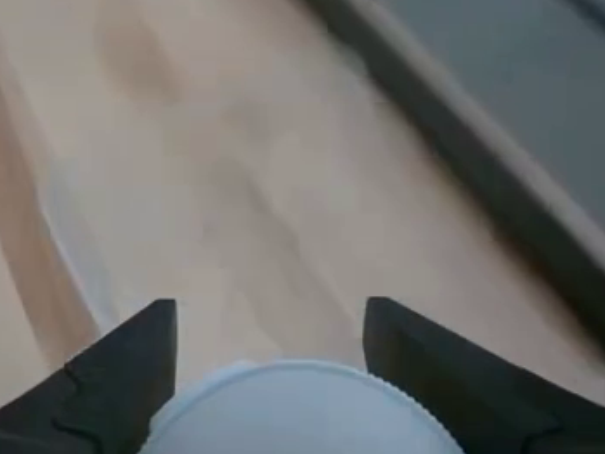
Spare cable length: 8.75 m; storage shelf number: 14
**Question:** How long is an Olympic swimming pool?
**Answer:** An Olympic swimming pool is 50 metres long.

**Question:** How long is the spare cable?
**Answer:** 8.75 m

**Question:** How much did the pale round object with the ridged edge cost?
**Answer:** I can't tell from the photo

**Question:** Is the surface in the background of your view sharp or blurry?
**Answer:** It's blurry

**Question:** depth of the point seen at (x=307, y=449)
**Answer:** around 0.068 m

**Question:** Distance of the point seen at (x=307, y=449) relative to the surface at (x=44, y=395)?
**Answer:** around 0.032 m

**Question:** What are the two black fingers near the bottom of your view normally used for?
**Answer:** Gripping and holding things

